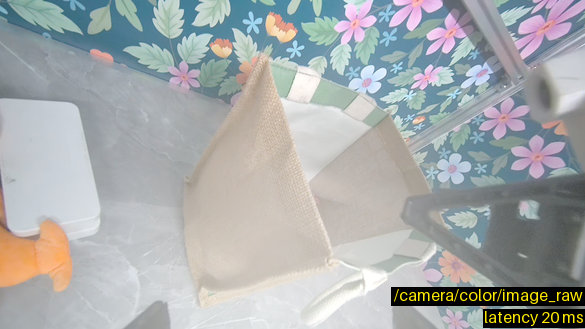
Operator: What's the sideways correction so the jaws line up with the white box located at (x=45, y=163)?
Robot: 24 centimeters left, approximately.
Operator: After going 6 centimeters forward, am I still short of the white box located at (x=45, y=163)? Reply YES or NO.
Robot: YES
